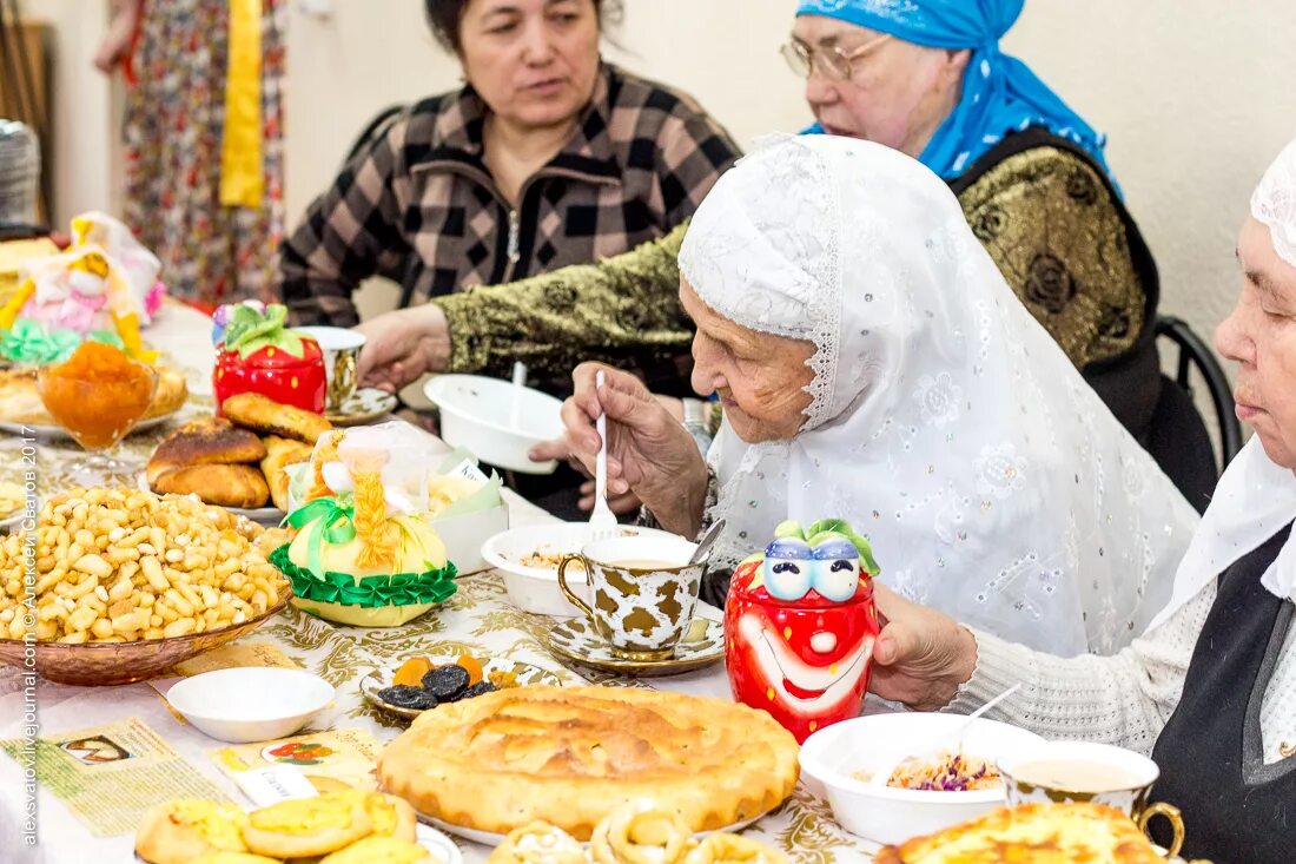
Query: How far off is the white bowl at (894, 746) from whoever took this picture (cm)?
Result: 160.8 centimetres
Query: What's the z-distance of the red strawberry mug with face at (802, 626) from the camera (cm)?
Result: 164.8 centimetres
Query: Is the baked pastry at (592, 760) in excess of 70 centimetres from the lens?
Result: yes
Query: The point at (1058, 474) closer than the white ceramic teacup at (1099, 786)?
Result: no
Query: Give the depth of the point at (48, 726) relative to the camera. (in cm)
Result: 168.0 centimetres
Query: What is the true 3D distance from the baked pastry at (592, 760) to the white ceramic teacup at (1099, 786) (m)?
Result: 0.318 metres
